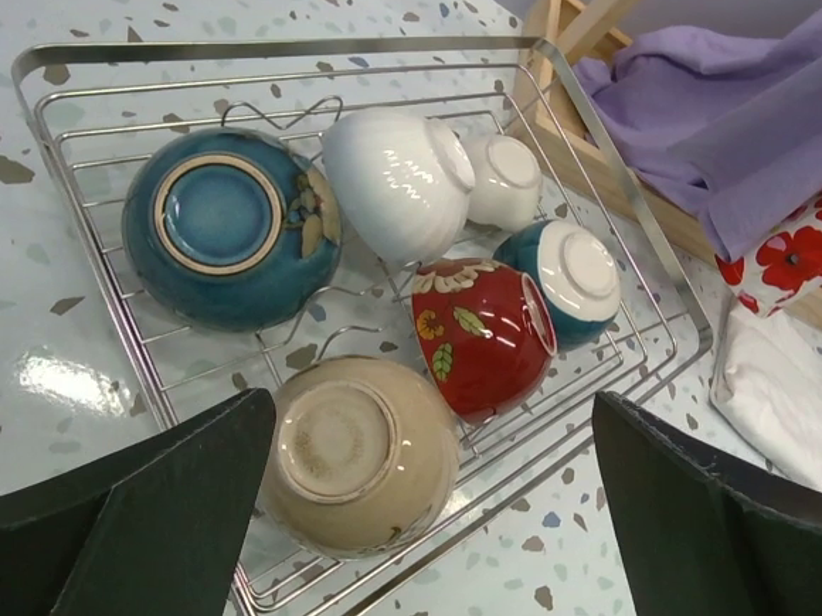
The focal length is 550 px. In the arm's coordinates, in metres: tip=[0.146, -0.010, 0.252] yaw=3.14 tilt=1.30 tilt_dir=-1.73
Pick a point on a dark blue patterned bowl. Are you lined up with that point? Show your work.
Dark blue patterned bowl: at (231, 218)
Spot straight below the gripper: (293, 467)
Error right in the image ≈ -0.048 m
Error up in the image ≈ 0.117 m
Image right, in the arm's axes = (cos(yaw), sin(yaw)) = (cos(3.14), sin(3.14)) = (-1.000, 0.002)
Image up, in the arm's axes = (-sin(yaw), cos(yaw)) = (-0.002, -1.000)
Move = error right × image right + error up × image up = -0.048 × (-1.000, 0.002) + 0.117 × (-0.002, -1.000) = (0.048, -0.117) m
Target = tip + move = (0.146, -0.010) + (0.048, -0.117) = (0.194, -0.127) m
Length of the move = √(0.048² + (-0.117)²) = 0.126 m
Lined up (within 0.02 m)? 0.126 ≥ 0.02, so no
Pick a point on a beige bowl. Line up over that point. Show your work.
Beige bowl: at (360, 473)
Spot straight below the gripper: (293, 467)
Error right in the image ≈ 0.029 m
Error up in the image ≈ -0.002 m
Image right, in the arm's axes = (cos(yaw), sin(yaw)) = (cos(3.14), sin(3.14)) = (-1.000, 0.002)
Image up, in the arm's axes = (-sin(yaw), cos(yaw)) = (-0.002, -1.000)
Move = error right × image right + error up × image up = 0.029 × (-1.000, 0.002) + (-0.002) × (-0.002, -1.000) = (-0.029, 0.002) m
Target = tip + move = (0.146, -0.010) + (-0.029, 0.002) = (0.117, -0.008) m
Length of the move = √((-0.029)² + 0.002²) = 0.029 m
Lined up already (within 0.02 m)? 0.029 ≥ 0.02, so no
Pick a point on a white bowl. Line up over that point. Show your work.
White bowl: at (398, 170)
Spot straight below the gripper: (293, 467)
Error right in the image ≈ 0.039 m
Error up in the image ≈ 0.179 m
Image right, in the arm's axes = (cos(yaw), sin(yaw)) = (cos(3.14), sin(3.14)) = (-1.000, 0.002)
Image up, in the arm's axes = (-sin(yaw), cos(yaw)) = (-0.002, -1.000)
Move = error right × image right + error up × image up = 0.039 × (-1.000, 0.002) + 0.179 × (-0.002, -1.000) = (-0.039, -0.179) m
Target = tip + move = (0.146, -0.010) + (-0.039, -0.179) = (0.107, -0.189) m
Length of the move = √((-0.039)² + (-0.179)²) = 0.183 m
Lined up already (within 0.02 m)? 0.183 ≥ 0.02, so no
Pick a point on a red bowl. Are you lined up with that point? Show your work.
Red bowl: at (483, 322)
Spot straight below the gripper: (293, 467)
Error right in the image ≈ 0.097 m
Error up in the image ≈ 0.088 m
Image right, in the arm's axes = (cos(yaw), sin(yaw)) = (cos(3.14), sin(3.14)) = (-1.000, 0.002)
Image up, in the arm's axes = (-sin(yaw), cos(yaw)) = (-0.002, -1.000)
Move = error right × image right + error up × image up = 0.097 × (-1.000, 0.002) + 0.088 × (-0.002, -1.000) = (-0.097, -0.088) m
Target = tip + move = (0.146, -0.010) + (-0.097, -0.088) = (0.049, -0.098) m
Length of the move = √((-0.097)² + (-0.088)²) = 0.131 m
Lined up (within 0.02 m)? 0.131 ≥ 0.02, so no
